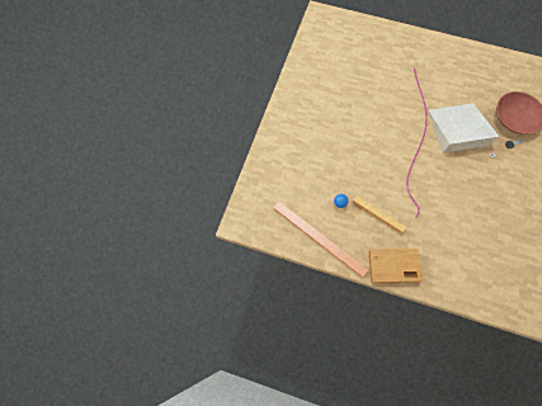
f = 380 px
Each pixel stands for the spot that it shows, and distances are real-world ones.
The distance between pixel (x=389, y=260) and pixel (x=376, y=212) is 4.1 inches.
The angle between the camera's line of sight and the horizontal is 72 deg.
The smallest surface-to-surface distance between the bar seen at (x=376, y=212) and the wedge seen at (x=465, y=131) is 8.2 inches.
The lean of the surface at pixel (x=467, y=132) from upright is 68 deg.
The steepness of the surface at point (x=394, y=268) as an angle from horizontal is 0 deg.
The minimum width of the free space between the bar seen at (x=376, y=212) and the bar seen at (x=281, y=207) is 4.0 inches.
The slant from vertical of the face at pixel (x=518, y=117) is 89 deg.
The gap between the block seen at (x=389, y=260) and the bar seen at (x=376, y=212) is 1.4 inches.
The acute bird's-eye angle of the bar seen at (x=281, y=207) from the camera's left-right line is 40 deg.
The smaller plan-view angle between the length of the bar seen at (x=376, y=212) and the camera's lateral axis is 36 deg.
